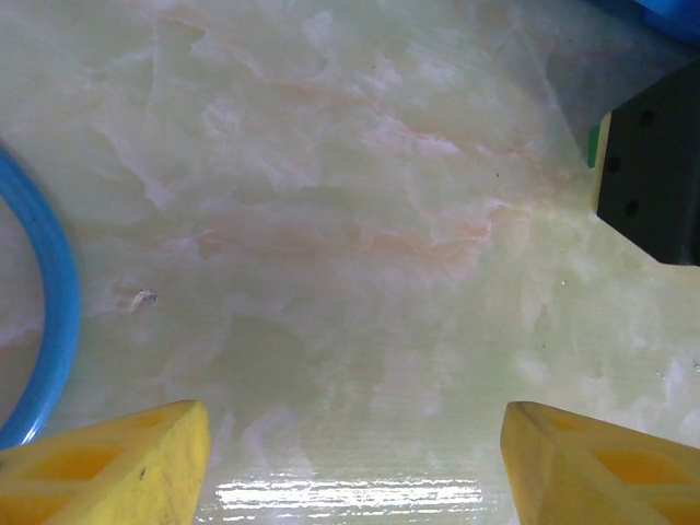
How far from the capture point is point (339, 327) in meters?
0.151

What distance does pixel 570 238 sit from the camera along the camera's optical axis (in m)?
0.186

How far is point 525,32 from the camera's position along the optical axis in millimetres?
190

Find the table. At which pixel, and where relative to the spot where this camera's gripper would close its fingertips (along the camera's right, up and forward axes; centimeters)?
(328, 273), offset (-0.9, 2.6, 5.7)

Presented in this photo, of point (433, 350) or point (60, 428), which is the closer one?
point (60, 428)

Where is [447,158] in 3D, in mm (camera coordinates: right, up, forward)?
(39, 41, 171)

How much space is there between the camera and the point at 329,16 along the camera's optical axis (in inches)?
6.35

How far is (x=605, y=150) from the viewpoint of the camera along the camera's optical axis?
0.500 ft

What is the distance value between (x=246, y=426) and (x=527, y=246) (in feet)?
0.424

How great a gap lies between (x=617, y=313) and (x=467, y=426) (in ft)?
0.291

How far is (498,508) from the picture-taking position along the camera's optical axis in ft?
0.535

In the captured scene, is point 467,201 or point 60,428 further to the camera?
point 467,201

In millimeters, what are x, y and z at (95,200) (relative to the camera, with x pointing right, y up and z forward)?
(-78, 19, 131)

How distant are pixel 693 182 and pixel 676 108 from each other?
23mm

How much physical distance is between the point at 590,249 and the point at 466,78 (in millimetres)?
92

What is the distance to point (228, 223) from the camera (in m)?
0.143

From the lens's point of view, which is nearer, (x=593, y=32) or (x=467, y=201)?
(x=467, y=201)

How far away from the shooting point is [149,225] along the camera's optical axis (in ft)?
0.444
